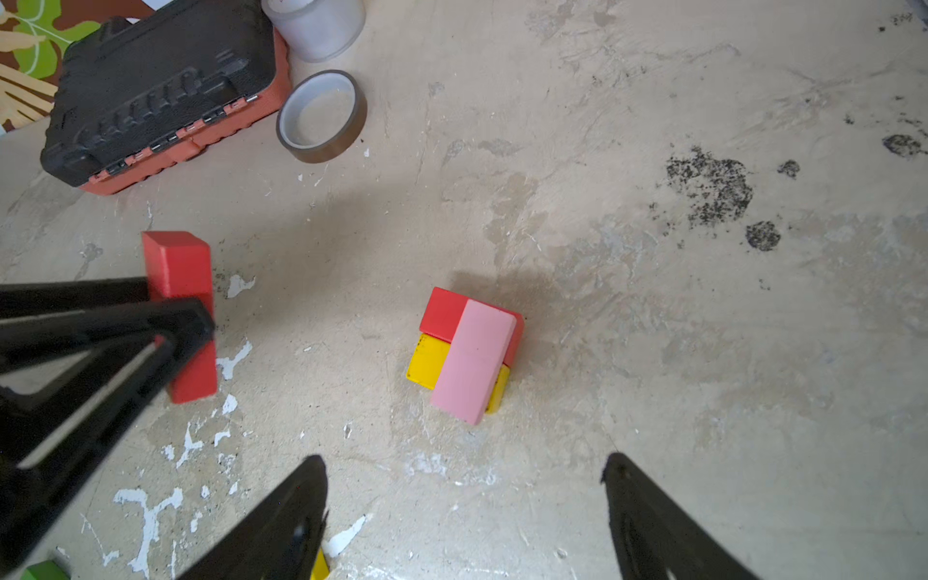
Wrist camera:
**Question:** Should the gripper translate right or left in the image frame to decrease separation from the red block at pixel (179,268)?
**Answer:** Left.

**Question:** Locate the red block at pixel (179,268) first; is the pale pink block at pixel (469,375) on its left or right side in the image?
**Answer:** Right.

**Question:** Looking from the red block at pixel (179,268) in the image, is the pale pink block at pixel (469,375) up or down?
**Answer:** Down.

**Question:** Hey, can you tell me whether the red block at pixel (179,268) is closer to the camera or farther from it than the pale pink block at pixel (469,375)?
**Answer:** Closer.

